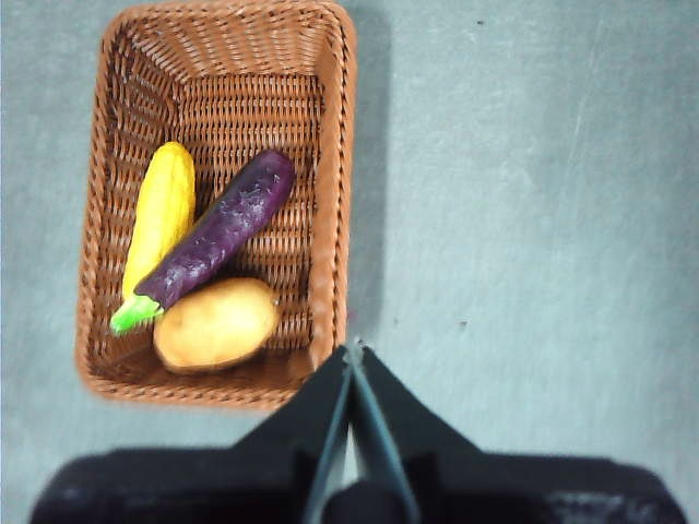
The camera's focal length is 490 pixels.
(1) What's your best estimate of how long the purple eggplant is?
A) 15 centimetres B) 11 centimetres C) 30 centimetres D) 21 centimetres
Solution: A
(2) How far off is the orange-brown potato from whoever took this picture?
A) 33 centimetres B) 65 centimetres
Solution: A
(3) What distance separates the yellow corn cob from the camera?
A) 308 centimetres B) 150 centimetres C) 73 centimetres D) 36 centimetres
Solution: D
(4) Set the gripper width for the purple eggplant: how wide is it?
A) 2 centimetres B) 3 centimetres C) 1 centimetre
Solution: B
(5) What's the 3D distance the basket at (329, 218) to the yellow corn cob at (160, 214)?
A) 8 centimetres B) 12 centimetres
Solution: B
